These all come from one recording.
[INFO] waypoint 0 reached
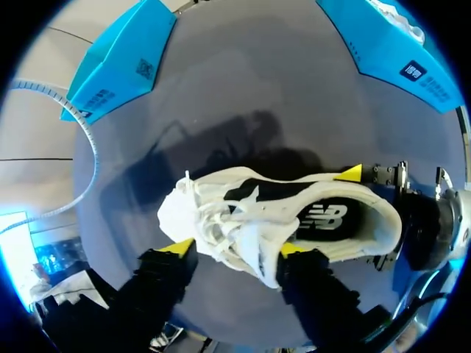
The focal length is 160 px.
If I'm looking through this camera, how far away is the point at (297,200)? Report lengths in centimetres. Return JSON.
{"value_cm": 10.8}
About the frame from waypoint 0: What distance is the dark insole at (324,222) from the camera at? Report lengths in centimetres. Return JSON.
{"value_cm": 15.5}
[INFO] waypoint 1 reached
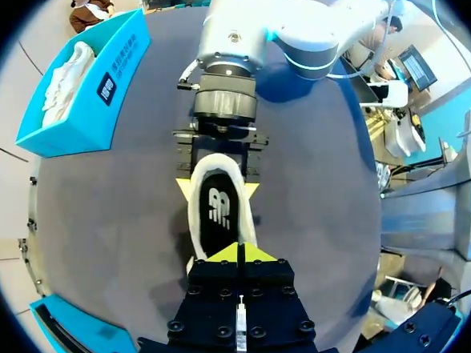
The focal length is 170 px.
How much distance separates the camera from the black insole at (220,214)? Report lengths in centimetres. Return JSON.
{"value_cm": 24.1}
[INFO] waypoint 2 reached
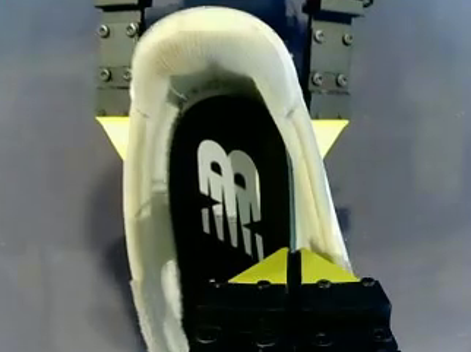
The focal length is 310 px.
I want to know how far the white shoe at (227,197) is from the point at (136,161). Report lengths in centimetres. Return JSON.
{"value_cm": 5.2}
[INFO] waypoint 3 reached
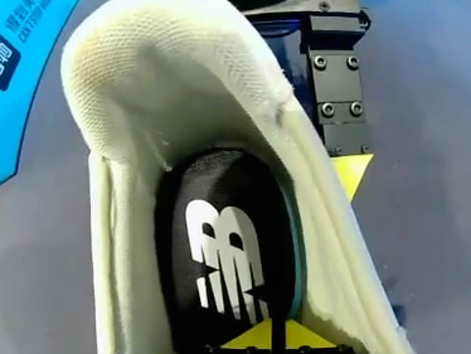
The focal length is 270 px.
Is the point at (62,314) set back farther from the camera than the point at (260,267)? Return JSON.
{"value": true}
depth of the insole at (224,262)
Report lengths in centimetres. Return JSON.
{"value_cm": 10.1}
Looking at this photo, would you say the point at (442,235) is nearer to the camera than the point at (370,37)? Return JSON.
{"value": true}
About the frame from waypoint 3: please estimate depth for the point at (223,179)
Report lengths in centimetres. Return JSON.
{"value_cm": 10.9}
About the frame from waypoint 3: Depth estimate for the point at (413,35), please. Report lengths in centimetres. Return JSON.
{"value_cm": 17.1}
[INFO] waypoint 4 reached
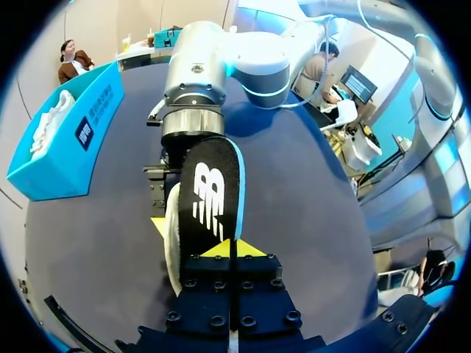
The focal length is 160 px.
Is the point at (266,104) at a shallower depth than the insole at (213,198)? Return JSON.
{"value": false}
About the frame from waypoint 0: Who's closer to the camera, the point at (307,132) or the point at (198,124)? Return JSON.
{"value": "point at (307,132)"}
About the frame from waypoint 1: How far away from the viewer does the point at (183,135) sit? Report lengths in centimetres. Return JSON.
{"value_cm": 22.0}
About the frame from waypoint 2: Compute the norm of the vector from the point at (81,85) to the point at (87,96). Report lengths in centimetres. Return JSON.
{"value_cm": 1.0}
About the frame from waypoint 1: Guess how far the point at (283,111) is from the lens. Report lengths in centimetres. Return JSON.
{"value_cm": 33.5}
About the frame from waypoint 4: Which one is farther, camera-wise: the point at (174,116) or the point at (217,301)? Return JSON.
{"value": "point at (174,116)"}
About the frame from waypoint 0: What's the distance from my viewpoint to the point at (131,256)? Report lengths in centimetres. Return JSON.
{"value_cm": 30.3}
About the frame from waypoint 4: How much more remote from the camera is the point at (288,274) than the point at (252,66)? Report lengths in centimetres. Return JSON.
{"value_cm": 3.4}
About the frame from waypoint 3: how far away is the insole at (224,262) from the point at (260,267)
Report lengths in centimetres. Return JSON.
{"value_cm": 1.5}
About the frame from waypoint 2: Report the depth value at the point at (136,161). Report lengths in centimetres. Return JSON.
{"value_cm": 10.1}
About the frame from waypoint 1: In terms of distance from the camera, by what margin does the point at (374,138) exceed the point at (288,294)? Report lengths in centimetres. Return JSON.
{"value_cm": 125.3}
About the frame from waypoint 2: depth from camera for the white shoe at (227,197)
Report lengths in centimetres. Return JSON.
{"value_cm": 14.2}
